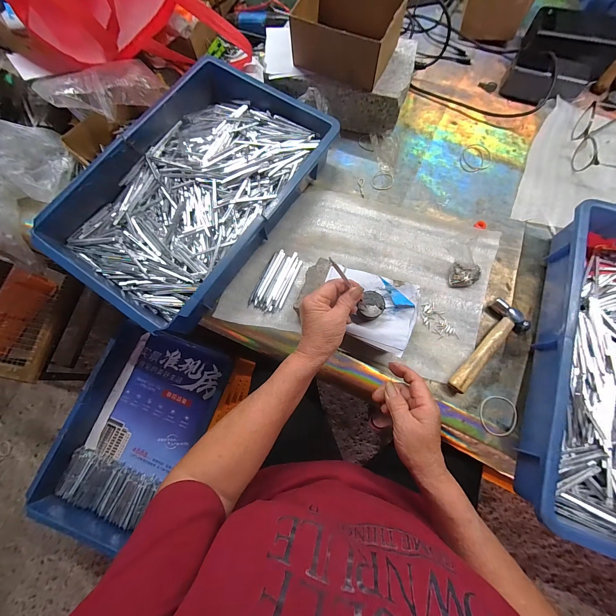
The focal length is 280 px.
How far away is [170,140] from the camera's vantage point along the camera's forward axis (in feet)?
1.58

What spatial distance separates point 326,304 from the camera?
0.34 m

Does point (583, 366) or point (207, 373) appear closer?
point (583, 366)

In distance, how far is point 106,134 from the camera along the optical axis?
0.50m

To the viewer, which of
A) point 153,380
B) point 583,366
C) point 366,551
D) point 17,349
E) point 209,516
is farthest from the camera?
point 17,349

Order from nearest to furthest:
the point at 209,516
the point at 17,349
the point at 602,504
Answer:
the point at 209,516 < the point at 602,504 < the point at 17,349

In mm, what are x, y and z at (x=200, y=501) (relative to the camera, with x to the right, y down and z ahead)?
(-101, 180, 258)

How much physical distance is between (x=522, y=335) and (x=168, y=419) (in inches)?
28.21

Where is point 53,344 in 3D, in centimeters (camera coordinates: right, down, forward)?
(-61.5, 8.9, 66.7)

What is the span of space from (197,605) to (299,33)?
65.6cm

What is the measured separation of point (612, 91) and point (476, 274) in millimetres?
469

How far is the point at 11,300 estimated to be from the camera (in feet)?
2.85

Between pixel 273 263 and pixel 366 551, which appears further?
pixel 273 263

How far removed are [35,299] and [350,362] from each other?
1.09 meters

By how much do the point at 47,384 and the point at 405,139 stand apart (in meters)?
1.21

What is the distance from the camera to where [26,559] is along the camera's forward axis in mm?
751

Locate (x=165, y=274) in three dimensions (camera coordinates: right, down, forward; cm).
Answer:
(-21.7, -5.2, 42.2)

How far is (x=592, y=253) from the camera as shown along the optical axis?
0.44 meters

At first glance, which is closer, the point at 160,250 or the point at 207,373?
the point at 160,250

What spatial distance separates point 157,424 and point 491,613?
25.62 inches

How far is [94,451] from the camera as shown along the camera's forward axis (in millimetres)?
611

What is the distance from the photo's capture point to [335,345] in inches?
13.26

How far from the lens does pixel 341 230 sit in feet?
1.50
